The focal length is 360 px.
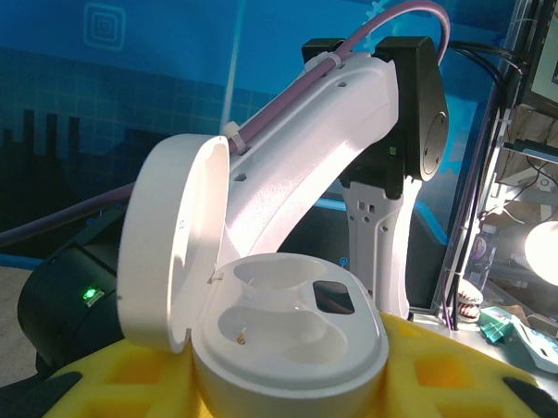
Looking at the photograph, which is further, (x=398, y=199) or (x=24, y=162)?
(x=24, y=162)

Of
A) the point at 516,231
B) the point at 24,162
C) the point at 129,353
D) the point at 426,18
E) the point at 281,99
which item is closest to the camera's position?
the point at 129,353

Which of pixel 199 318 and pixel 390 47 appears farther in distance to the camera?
pixel 390 47

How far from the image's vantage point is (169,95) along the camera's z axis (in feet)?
2.282

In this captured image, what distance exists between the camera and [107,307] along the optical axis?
13.4 cm

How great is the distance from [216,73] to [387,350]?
0.695 m

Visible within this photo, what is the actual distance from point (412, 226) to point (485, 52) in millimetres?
359

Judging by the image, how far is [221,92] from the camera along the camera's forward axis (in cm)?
69.5

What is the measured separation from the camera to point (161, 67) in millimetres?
683

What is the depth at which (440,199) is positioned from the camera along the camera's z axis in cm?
75.2

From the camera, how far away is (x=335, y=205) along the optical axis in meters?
0.747

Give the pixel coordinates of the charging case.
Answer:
[284, 326]

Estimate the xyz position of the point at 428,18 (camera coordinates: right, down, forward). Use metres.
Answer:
(0.288, -0.366, 0.675)

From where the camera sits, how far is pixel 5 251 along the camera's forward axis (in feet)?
2.498

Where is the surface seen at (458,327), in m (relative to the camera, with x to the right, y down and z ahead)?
(0.373, 0.246, 0.739)

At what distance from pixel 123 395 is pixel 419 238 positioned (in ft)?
2.565

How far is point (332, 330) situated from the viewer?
7.1 centimetres

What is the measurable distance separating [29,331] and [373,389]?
0.152 meters
